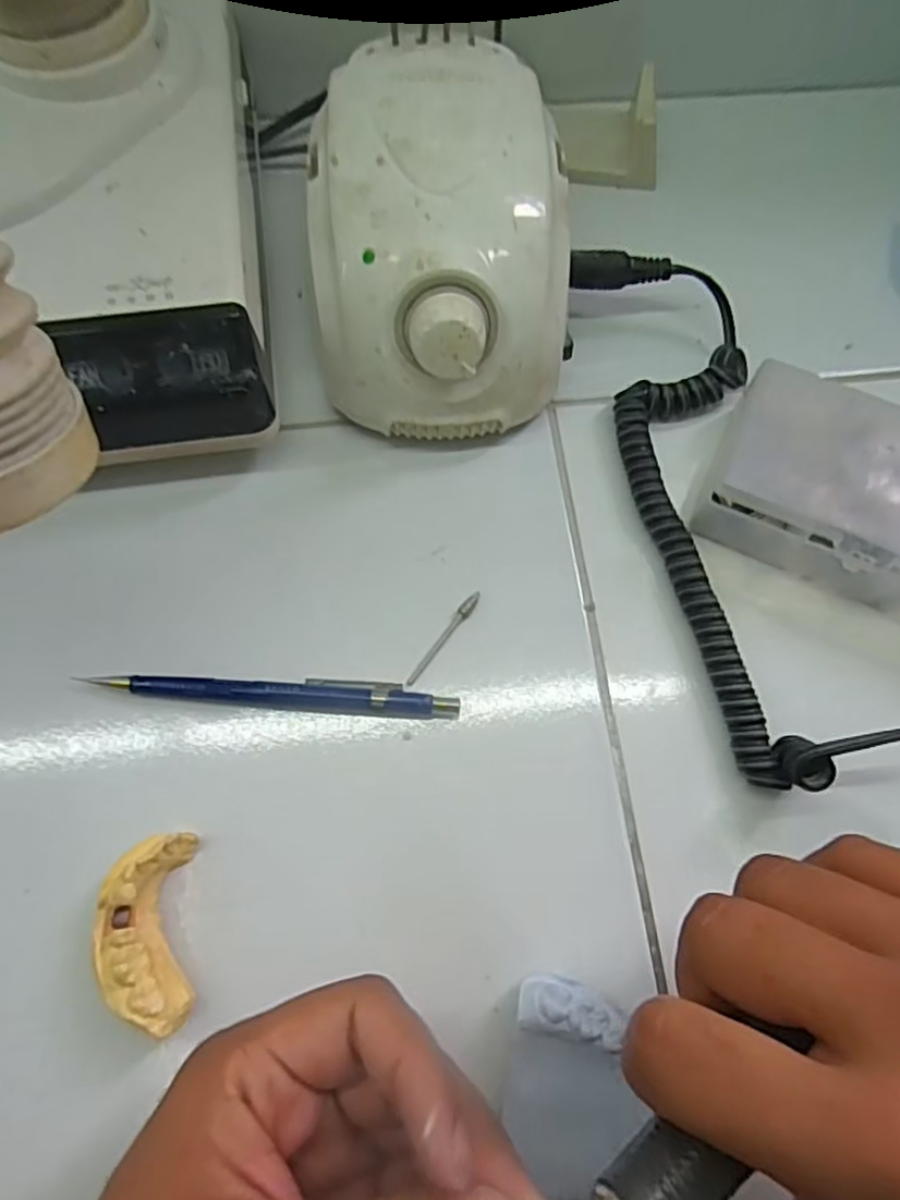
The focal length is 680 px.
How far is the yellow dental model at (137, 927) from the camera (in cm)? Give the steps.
Opposite edges: (162, 834), (154, 1037)
Actual size across the view ≈ 6.6 cm
Apparent size = √((162 - 154)² + (1037 - 834)²) = 203 px
Depth = focal length · actual size / apparent size = 680 · 6.6 / 203 = 22.1 cm
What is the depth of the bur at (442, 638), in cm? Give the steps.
Opposite edges: (478, 592), (407, 688)
Actual size across the view ≈ 4.7 cm
Apparent size = √((478 - 407)² + (688 - 592)²) = 119 px
Depth = focal length · actual size / apparent size = 680 · 4.7 / 119 = 26.9 cm
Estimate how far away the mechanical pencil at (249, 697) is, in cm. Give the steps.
Opposite edges: (86, 683), (461, 705)
Actual size across the view ≈ 14.1 cm
Apparent size = √((461 - 86)² + (705 - 683)²) = 376 px
Depth = focal length · actual size / apparent size = 680 · 14.1 / 376 = 25.5 cm
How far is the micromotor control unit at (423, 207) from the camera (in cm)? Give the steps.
Opposite edges: (435, 25), (435, 441)
Actual size across the view ≈ 17.0 cm
Apparent size = 441 - 25 = 416 px
Depth = focal length · actual size / apparent size = 680 · 17.0 / 416 = 27.8 cm
